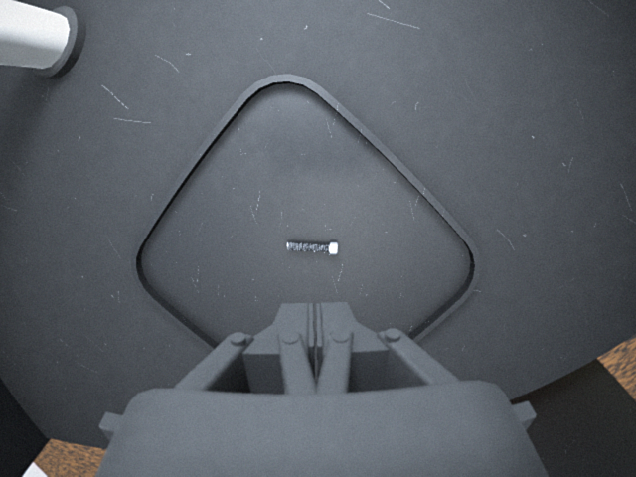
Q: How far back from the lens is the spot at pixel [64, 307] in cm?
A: 35.6
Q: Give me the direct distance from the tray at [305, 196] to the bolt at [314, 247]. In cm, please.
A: 4.8
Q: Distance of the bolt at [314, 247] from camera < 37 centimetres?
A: yes
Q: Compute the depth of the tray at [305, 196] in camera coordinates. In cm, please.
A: 29.2
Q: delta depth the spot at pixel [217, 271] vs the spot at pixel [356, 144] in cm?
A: 4.4
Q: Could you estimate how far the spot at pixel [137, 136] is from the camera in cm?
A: 28.2
